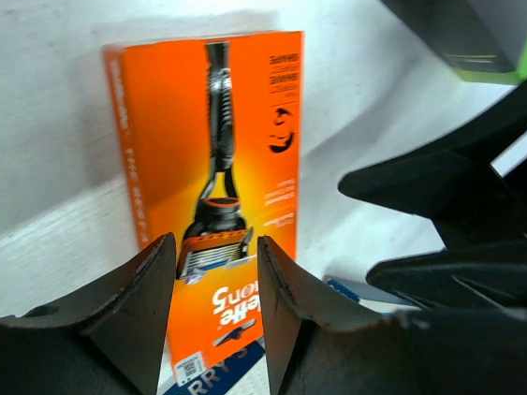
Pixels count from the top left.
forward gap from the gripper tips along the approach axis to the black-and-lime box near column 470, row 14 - 6.3 inches
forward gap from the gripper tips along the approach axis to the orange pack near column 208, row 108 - 2.4 inches
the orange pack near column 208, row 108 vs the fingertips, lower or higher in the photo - higher
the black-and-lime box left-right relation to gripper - right
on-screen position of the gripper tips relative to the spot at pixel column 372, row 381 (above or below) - above
